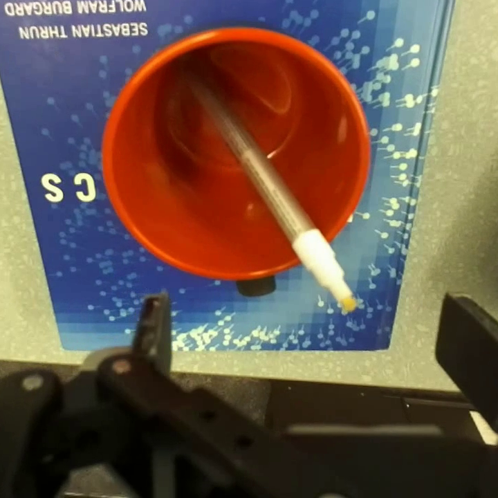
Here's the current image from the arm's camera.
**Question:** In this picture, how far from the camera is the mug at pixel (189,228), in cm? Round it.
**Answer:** 21

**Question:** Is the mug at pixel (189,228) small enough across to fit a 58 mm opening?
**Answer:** Nope

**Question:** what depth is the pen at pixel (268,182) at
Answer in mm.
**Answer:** 187

